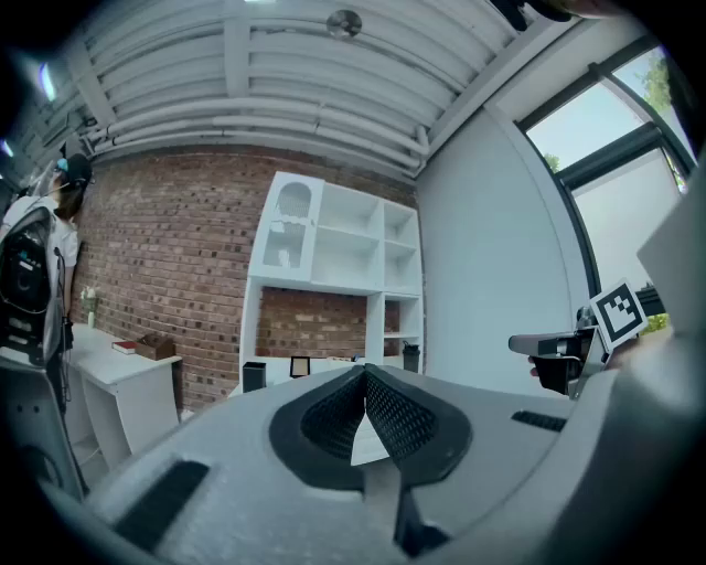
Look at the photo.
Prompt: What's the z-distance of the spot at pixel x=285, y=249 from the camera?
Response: About 0.774 m

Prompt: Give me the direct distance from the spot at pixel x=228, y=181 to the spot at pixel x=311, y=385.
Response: About 1.591 m

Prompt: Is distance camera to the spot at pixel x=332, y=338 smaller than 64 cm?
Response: No

